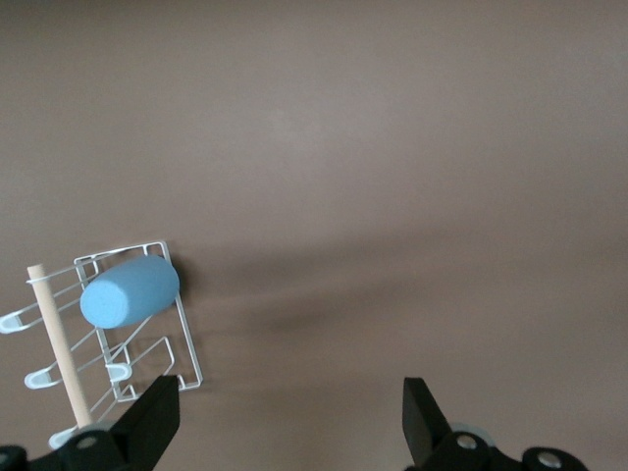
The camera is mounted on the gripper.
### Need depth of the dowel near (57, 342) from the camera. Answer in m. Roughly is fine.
Approx. 0.40 meters

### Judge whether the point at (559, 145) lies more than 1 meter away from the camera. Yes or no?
No

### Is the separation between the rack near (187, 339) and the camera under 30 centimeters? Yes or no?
No

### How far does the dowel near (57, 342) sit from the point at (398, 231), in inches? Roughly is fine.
Approx. 17 inches

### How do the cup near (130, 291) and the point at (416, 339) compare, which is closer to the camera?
The cup near (130, 291)

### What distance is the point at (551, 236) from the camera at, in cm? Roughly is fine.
Approx. 55 centimeters

